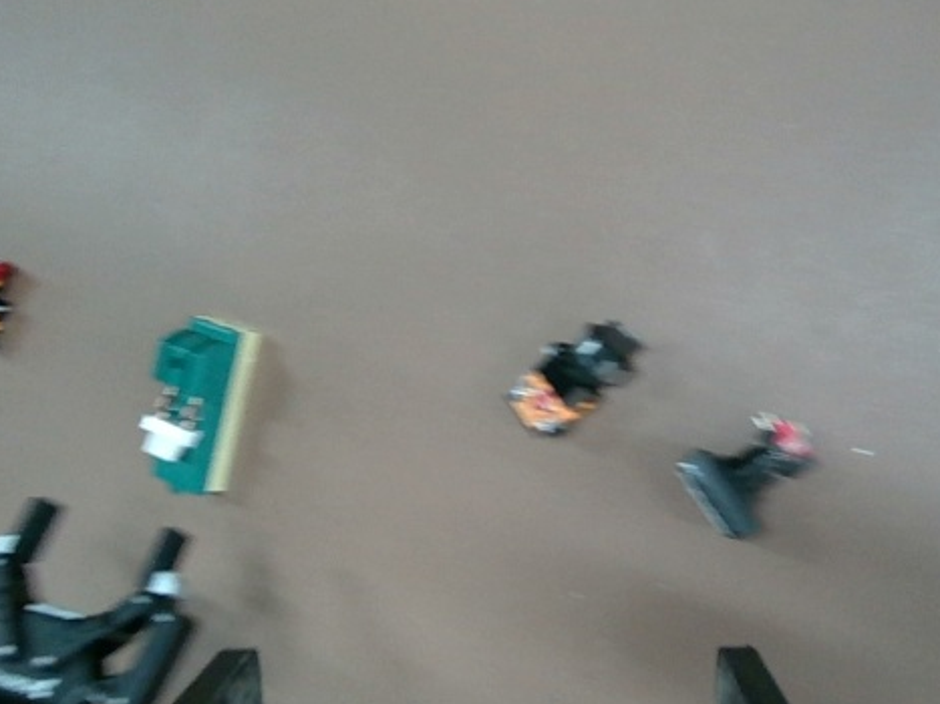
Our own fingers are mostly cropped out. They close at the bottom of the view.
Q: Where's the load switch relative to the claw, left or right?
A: Left, judging by the image.
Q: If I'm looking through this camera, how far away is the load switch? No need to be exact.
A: The camera is 53 centimetres from the load switch.
